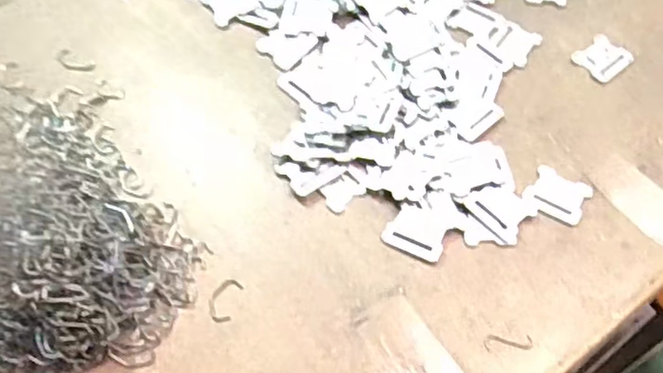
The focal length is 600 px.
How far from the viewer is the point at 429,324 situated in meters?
0.460

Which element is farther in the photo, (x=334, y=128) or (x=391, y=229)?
(x=334, y=128)

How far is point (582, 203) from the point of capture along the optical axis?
1.648 feet

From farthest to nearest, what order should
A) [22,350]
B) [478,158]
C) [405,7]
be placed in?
[405,7]
[478,158]
[22,350]

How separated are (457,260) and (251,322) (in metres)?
0.173

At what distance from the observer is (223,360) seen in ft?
1.533

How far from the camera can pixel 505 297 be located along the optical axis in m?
0.465

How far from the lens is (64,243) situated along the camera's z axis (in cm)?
46.5

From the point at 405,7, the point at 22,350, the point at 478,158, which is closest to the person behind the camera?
the point at 22,350

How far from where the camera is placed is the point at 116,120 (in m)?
0.613

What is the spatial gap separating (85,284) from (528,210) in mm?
352

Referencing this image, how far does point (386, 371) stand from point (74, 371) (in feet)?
0.763

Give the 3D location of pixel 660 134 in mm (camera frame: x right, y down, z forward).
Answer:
(314, -52, 538)

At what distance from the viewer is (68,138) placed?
0.600 metres

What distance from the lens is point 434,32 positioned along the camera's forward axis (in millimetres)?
625

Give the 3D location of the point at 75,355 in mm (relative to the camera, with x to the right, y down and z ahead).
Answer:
(-182, 125, 464)

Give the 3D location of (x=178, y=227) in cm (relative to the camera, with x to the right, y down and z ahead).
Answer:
(-12.5, 3.7, 53.8)

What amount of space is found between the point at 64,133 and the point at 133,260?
17.1 cm

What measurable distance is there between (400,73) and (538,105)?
0.137 m

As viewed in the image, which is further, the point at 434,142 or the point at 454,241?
the point at 434,142

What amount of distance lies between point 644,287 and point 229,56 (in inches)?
17.72

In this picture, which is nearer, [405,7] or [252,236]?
[252,236]

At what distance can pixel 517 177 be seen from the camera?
1.716ft
